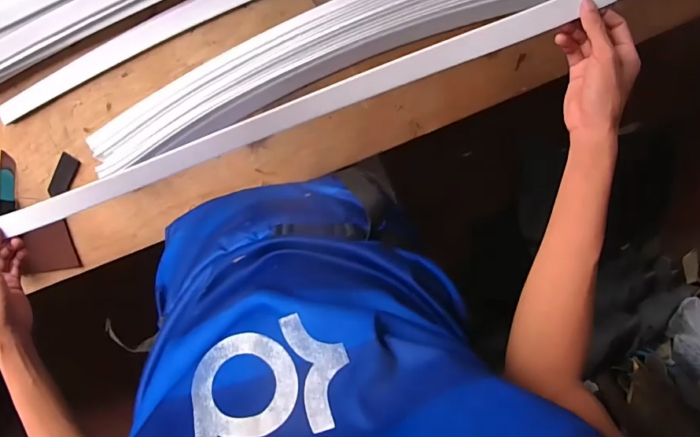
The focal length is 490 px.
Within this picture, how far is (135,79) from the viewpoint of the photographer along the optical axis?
508mm

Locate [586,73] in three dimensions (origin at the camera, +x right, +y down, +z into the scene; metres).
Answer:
(0.213, -0.122, 0.380)

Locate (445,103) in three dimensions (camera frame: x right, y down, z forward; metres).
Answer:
(0.115, -0.135, 0.558)

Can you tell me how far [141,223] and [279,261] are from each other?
294mm

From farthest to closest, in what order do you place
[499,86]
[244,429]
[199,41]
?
[499,86]
[199,41]
[244,429]

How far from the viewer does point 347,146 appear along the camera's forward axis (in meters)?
0.57

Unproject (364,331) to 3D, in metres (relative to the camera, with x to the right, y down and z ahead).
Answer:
(0.010, 0.074, 0.311)

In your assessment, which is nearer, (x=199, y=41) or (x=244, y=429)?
(x=244, y=429)

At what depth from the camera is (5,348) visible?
1.296 feet

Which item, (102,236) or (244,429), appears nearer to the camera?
(244,429)

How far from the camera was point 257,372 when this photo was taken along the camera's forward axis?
300 millimetres

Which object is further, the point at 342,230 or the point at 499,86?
the point at 499,86

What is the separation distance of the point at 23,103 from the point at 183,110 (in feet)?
0.72

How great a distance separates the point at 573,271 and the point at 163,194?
46.4 cm

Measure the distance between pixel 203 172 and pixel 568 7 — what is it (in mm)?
443

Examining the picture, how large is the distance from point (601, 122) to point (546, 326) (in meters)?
0.18

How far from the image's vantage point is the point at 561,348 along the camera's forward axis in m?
0.37

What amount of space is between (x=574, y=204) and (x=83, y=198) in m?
0.48

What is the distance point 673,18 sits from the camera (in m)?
0.54

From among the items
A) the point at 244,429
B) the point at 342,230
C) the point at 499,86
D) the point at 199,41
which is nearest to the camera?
the point at 244,429

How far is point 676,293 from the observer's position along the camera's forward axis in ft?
4.61

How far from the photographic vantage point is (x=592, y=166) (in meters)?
0.39

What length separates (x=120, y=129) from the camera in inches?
20.26
